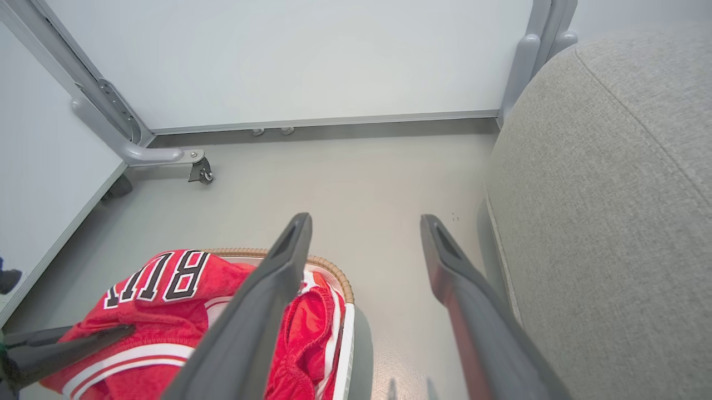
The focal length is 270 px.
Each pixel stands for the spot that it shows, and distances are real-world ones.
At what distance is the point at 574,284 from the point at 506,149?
19.2 centimetres

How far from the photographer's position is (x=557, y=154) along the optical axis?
0.803 ft

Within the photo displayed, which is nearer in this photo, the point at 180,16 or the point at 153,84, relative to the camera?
the point at 180,16

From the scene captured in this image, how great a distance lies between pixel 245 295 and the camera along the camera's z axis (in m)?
0.071

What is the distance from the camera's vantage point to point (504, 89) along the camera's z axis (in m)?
0.576

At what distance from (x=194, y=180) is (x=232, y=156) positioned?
5.47 inches

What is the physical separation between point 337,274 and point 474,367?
0.280 m

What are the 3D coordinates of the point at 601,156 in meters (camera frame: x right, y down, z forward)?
(0.189, -0.032, 0.205)

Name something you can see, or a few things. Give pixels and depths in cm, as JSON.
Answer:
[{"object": "caster", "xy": [194, 167], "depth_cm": 66.6}, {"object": "seat", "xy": [612, 195], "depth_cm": 18.9}]

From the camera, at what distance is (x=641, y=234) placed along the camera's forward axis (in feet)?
0.541

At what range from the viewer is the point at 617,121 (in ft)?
0.665

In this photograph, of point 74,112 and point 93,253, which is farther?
point 93,253

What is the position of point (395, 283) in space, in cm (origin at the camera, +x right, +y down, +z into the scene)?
(6.8, 14.6, 46.9)

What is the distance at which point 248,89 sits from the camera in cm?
63.4

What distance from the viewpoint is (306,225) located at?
10.0cm

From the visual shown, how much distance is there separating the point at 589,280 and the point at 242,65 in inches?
26.63

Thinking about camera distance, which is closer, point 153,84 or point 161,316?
point 161,316

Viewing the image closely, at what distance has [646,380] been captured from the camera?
14.6 cm
